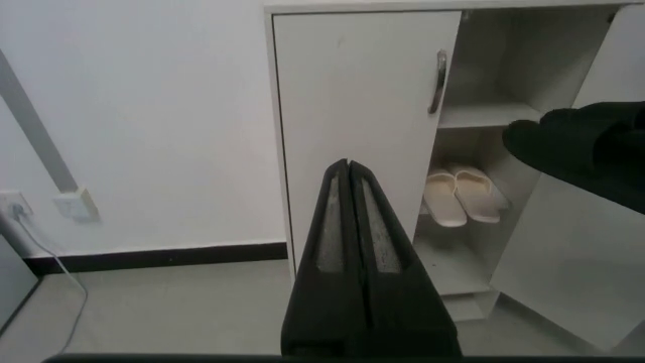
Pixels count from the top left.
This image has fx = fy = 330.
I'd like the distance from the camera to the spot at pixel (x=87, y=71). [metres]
The spot at pixel (x=87, y=71) is at a depth of 0.613 metres.
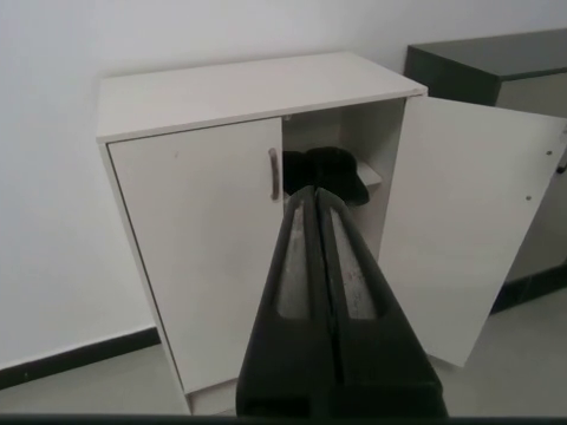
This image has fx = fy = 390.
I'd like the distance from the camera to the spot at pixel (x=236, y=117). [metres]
The spot at pixel (x=236, y=117) is at a depth of 0.465 metres.
